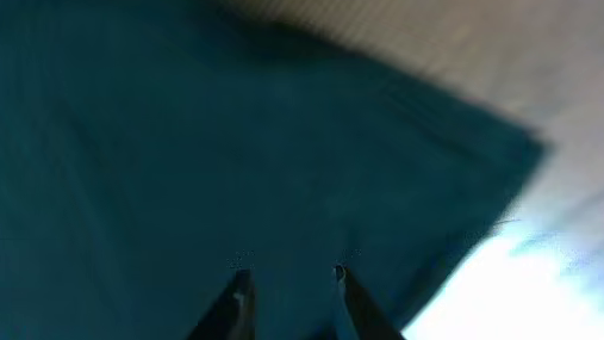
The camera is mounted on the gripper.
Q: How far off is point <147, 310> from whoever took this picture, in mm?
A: The camera is 244 mm from point <147, 310>.
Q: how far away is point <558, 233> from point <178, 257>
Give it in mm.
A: That's roughly 207 mm.
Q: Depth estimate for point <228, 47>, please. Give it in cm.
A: It's roughly 20.3 cm from the lens.
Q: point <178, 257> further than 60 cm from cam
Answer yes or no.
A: No.
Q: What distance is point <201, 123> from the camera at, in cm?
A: That's 21.3 cm.
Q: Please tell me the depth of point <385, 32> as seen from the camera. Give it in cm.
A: I'd say 19.0 cm.
